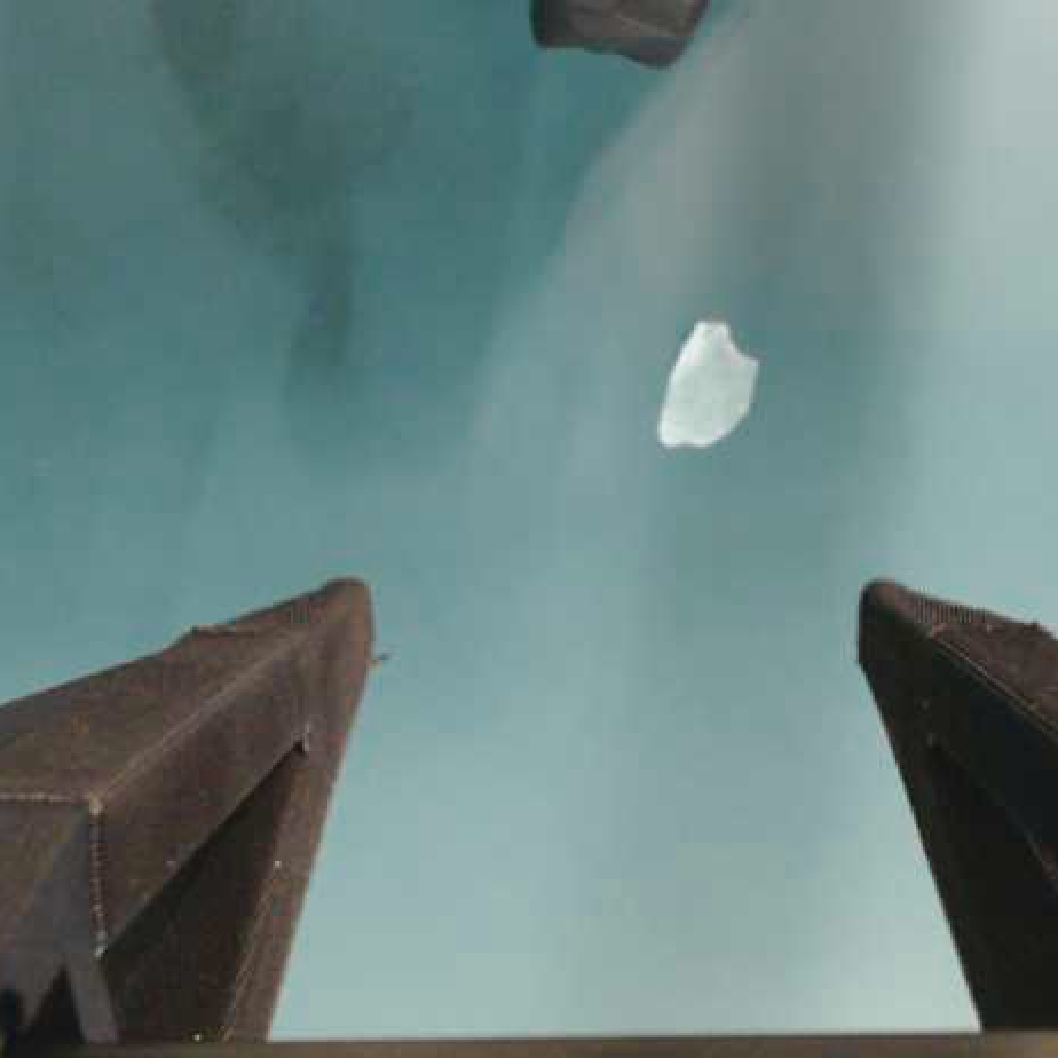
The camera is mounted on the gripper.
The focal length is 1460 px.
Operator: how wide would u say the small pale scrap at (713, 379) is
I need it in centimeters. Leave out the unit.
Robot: 1.2
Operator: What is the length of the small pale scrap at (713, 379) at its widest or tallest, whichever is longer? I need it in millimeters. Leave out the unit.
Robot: 17
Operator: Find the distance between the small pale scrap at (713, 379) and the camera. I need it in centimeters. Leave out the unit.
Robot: 20.4
